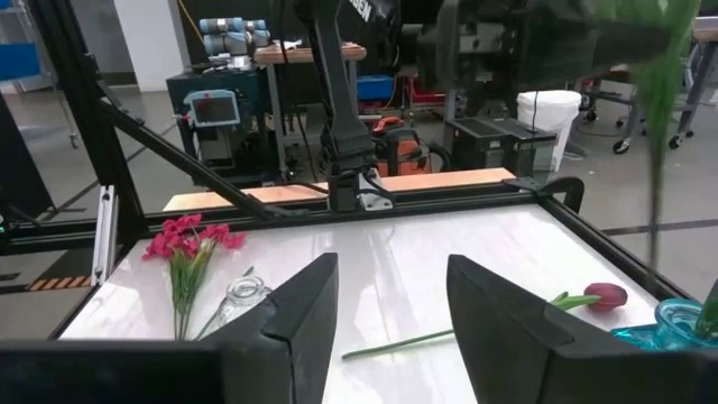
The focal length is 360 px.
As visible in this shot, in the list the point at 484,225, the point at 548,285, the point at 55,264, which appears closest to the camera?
the point at 548,285

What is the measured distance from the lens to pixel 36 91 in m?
4.553

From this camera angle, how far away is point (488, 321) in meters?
0.078

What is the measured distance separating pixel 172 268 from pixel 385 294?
0.301 m

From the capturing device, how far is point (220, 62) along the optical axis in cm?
243.5

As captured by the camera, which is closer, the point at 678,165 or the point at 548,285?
the point at 548,285

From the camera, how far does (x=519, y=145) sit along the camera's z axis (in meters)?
2.067

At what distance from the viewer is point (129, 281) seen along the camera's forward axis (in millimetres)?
507

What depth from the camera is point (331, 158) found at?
0.582 m

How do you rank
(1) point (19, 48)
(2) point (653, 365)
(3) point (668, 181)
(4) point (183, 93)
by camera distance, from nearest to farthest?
(2) point (653, 365)
(4) point (183, 93)
(3) point (668, 181)
(1) point (19, 48)

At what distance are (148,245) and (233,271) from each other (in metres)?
0.178

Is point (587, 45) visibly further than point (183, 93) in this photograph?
No

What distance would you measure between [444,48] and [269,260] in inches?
15.91

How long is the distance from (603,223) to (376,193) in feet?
6.980

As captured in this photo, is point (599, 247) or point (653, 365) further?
point (599, 247)

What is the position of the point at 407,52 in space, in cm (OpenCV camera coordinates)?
(4.8, -15.6, 37.1)

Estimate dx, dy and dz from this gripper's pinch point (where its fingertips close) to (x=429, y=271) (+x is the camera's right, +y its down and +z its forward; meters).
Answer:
(0.085, 0.076, 0.399)

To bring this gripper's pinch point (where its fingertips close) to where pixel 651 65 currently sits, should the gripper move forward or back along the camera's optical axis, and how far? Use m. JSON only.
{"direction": "forward", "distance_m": 0.109}

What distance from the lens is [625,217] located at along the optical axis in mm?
2252

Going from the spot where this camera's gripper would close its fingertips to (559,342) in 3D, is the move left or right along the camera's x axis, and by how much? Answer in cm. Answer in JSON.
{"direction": "right", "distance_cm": 2.2}

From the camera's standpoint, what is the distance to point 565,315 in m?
0.068

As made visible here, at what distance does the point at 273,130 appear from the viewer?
278.1cm

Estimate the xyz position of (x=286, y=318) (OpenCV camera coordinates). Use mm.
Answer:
(-13, 21, 65)

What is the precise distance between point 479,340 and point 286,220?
563 millimetres

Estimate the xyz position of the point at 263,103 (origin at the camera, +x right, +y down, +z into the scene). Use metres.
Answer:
(-0.670, -0.684, 2.477)

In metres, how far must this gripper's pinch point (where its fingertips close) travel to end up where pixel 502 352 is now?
0.042

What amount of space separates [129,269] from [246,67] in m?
2.136
